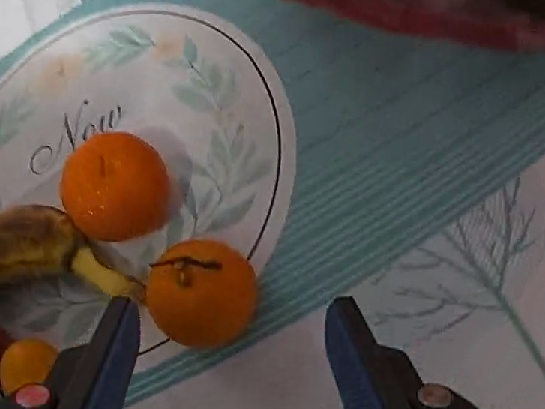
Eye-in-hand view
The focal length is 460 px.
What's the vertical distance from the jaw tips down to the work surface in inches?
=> 1.9in
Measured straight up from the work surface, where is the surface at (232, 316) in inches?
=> 0.9in
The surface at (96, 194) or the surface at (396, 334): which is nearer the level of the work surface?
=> The surface at (396, 334)
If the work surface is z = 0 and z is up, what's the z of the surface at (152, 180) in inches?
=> 1.0in
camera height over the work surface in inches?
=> 7.0in
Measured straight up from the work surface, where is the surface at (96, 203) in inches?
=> 1.3in
